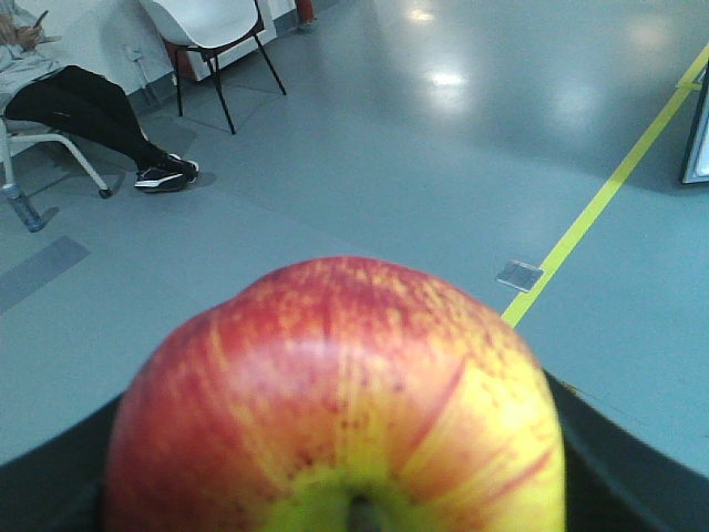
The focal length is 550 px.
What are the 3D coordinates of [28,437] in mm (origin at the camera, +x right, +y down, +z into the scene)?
(-970, 561, 1645)

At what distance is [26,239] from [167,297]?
95.8 centimetres

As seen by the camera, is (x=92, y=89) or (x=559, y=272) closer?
(x=559, y=272)

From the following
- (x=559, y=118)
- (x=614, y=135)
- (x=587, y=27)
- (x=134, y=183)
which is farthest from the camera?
(x=587, y=27)

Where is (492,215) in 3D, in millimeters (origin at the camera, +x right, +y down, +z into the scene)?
(520, -126, 2059)

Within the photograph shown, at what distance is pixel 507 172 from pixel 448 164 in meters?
0.259

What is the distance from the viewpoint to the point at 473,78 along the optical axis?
2964 mm

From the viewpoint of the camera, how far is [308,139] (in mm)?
2764

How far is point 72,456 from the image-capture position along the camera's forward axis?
0.081 meters

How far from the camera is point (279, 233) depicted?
7.237ft

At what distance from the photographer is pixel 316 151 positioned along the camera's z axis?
8.741ft

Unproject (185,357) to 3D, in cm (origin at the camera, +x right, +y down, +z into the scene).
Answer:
(-2.5, 1.6, 8.0)

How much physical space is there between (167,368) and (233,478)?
1.9 centimetres

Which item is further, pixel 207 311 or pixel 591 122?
pixel 591 122

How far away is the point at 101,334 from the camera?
1935 mm

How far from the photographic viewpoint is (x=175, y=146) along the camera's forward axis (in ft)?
9.691

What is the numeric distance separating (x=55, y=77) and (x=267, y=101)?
1.113 m

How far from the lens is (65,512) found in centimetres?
6.8

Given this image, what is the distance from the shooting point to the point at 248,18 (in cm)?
290.0

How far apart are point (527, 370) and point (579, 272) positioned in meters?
1.819

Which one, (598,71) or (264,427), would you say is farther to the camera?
(598,71)

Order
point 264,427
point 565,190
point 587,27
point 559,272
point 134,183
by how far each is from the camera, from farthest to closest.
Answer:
1. point 587,27
2. point 134,183
3. point 565,190
4. point 559,272
5. point 264,427

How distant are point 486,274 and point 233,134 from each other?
1.715m
